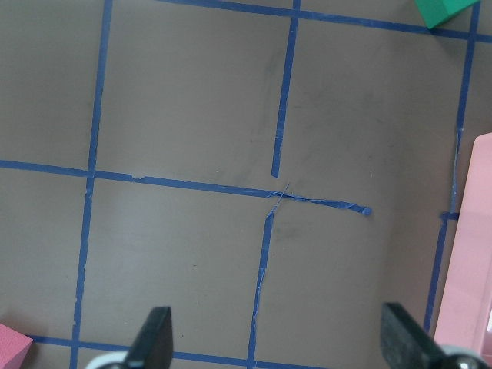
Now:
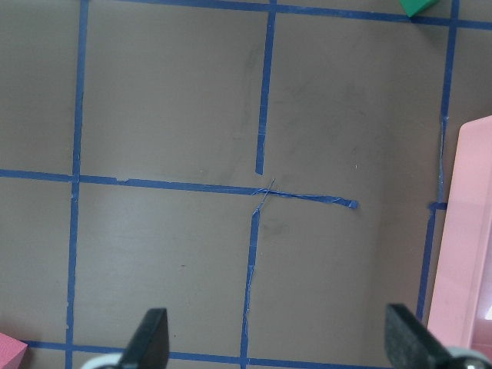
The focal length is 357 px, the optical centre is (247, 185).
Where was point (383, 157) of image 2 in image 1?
[398, 165]
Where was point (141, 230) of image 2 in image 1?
[154, 228]
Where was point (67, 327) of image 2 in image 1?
[74, 323]
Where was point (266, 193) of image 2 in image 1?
[280, 196]
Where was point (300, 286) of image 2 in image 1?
[311, 290]
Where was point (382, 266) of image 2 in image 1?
[392, 273]
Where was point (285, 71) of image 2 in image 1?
[305, 77]
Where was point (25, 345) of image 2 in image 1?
[31, 340]
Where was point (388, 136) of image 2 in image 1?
[404, 145]
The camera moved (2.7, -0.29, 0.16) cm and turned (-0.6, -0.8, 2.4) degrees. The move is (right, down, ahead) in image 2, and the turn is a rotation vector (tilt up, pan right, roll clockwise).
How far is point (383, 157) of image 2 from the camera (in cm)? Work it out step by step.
Match in image 1: (398, 165)
Lens distortion: small
Without the rotation = (398, 165) rotated by (0.6, 0.8, -2.4) degrees = (403, 155)
Parallax in x = 403 - 383 = 20 px
Pixels from centre = 403 - 247 = 156 px
Depth = (focal length * move right - pixels from centre * move ahead) / parallax = (357 * 2.7 - 156 * 0.16) / 20 = (963.9 - 24.96) / 20 = 938.94 / 20 = 46.9 cm
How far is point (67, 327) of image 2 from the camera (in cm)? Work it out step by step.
Match in image 1: (74, 323)
Lens distortion: small
Without the rotation = (74, 323) rotated by (0.6, 0.8, -2.4) degrees = (87, 325)
Parallax in x = 87 - 67 = 20 px
Pixels from centre = 87 - 247 = -160 px
Depth = (focal length * move right - pixels from centre * move ahead) / parallax = (357 * 2.7 - (-160) * 0.16) / 20 = (963.9 - (-25.6)) / 20 = 989.5 / 20 = 49.5 cm
